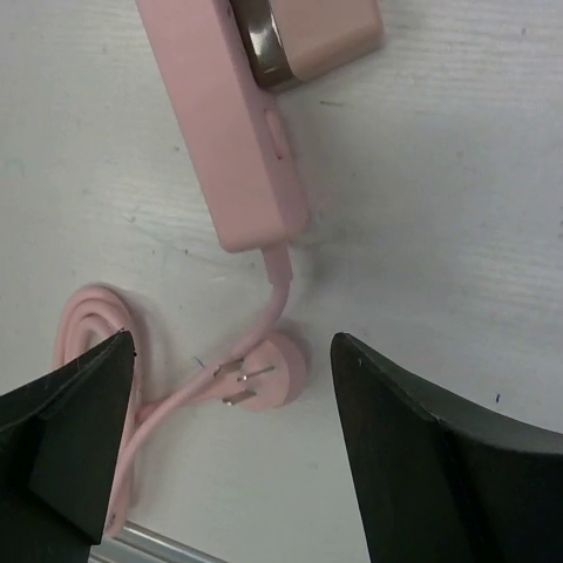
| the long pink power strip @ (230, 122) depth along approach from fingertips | 61 mm |
